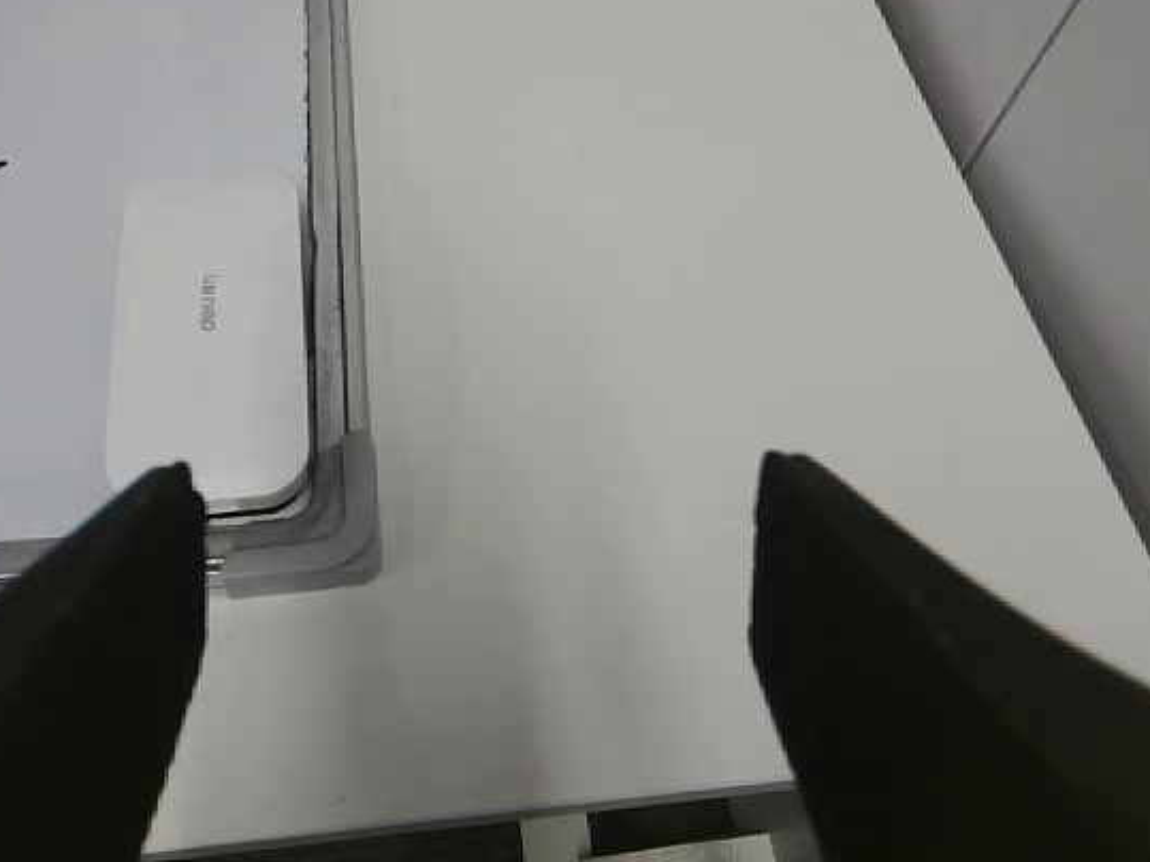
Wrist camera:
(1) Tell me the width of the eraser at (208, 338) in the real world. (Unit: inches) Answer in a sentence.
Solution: The span of the eraser at (208, 338) from edge to edge is 2.4 in.
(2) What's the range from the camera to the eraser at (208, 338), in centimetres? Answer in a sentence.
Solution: Relative to the camera, the eraser at (208, 338) sits at a depth of 33.4 cm.
